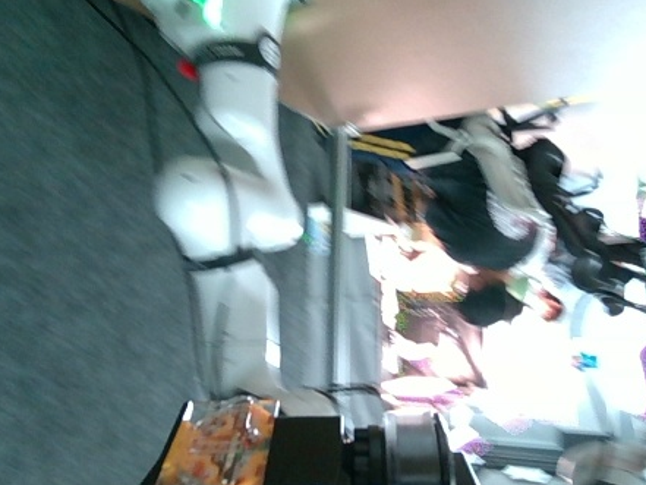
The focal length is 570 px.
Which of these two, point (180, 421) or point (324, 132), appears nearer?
point (180, 421)

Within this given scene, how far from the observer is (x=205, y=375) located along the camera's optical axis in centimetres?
67.3

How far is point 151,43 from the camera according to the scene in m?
1.01

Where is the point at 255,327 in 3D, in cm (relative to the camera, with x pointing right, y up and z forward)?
(-8.1, -10.3, 69.1)

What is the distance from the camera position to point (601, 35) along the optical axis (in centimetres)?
102.3

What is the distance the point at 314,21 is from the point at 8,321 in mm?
677

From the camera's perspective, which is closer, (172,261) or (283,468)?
(283,468)

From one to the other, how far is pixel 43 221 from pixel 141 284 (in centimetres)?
20.0

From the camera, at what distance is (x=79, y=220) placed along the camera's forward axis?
0.87 metres

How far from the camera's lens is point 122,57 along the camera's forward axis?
95.7cm

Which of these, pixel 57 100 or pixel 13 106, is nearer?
pixel 13 106

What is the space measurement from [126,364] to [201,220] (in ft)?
1.22

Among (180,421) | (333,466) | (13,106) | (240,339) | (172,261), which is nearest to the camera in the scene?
(333,466)

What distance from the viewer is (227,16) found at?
824mm

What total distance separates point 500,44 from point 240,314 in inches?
29.21

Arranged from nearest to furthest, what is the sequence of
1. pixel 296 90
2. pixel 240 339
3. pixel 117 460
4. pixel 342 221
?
pixel 240 339 < pixel 117 460 < pixel 296 90 < pixel 342 221

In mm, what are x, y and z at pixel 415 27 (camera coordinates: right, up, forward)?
(165, 384, 1016)

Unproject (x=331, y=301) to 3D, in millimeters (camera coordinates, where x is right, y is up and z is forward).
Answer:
(24, -155, 1497)

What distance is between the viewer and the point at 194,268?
709mm

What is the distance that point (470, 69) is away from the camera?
1184mm

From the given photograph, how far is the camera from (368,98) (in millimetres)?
1352

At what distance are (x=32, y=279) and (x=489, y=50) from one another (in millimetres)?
887

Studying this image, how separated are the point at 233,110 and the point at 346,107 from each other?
0.66 m
